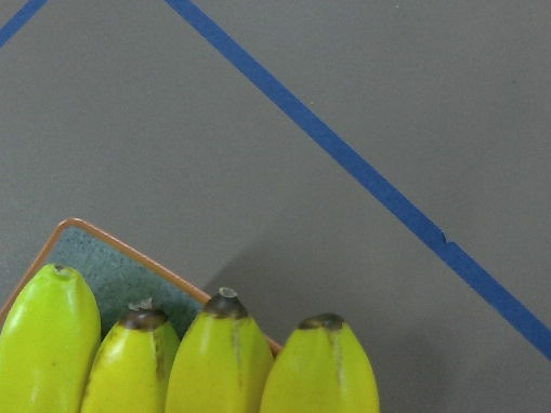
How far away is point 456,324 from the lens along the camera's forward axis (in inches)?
9.16

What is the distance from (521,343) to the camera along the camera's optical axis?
22.6 centimetres

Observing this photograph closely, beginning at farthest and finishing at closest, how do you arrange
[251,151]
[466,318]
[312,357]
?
1. [251,151]
2. [466,318]
3. [312,357]

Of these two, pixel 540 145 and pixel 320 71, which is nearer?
pixel 540 145

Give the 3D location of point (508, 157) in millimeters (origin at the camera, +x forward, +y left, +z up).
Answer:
(242, -112, 24)

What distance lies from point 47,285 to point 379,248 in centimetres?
14.9

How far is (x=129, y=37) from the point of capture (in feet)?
0.969

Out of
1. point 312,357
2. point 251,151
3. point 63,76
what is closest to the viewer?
point 312,357

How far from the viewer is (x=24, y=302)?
19.2cm

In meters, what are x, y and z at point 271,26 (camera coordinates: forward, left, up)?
(0.279, 0.002, 0.099)

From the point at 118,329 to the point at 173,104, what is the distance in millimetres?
139

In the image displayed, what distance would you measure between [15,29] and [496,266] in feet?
1.009

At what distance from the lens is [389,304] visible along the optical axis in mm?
240

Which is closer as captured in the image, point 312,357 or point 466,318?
point 312,357

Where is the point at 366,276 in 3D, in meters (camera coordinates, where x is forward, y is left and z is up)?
(0.244, -0.044, -0.034)

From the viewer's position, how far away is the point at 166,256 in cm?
26.6

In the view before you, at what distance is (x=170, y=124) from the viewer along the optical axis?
28.0cm

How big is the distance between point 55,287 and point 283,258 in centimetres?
10.7

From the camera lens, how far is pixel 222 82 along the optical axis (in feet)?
0.914

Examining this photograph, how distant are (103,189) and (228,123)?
0.080 meters

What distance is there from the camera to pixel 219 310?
17.0 centimetres

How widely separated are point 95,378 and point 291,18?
20.5 cm

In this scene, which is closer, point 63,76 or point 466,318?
point 466,318
